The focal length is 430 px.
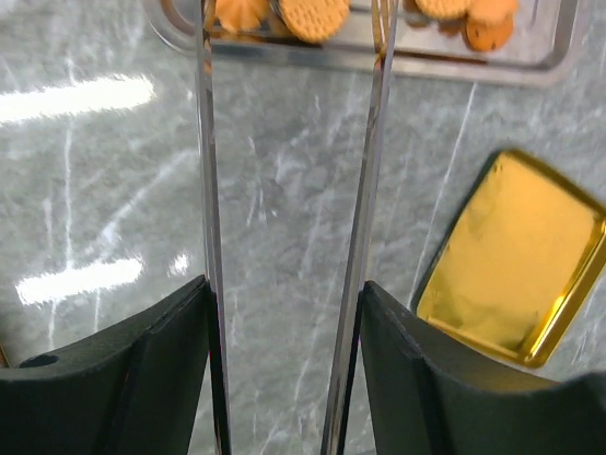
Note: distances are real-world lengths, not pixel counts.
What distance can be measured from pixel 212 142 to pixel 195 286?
0.194 m

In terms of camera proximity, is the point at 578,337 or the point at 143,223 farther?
the point at 578,337

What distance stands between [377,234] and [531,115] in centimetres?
17.3

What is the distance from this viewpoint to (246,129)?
1.034 feet

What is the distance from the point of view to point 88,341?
8.8 centimetres

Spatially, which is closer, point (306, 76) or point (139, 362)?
point (139, 362)

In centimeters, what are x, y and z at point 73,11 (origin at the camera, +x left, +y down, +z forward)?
(14.5, -13.6, 27.0)

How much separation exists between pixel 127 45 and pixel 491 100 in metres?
0.287

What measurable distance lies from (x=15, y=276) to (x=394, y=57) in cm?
31.6

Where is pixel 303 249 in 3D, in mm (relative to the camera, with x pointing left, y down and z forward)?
(0, 18, 349)

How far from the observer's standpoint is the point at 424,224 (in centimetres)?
37.3

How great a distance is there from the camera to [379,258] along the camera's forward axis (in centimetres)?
36.9

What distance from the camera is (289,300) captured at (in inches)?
14.01

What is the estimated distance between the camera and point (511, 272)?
1.342ft

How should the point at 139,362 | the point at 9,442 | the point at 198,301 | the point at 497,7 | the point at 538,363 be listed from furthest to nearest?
the point at 538,363
the point at 497,7
the point at 198,301
the point at 139,362
the point at 9,442

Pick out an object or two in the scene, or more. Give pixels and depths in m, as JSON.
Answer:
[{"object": "orange cookie", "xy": [313, 1], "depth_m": 0.282}]

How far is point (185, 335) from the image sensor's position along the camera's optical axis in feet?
0.370

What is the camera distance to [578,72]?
37.8 cm
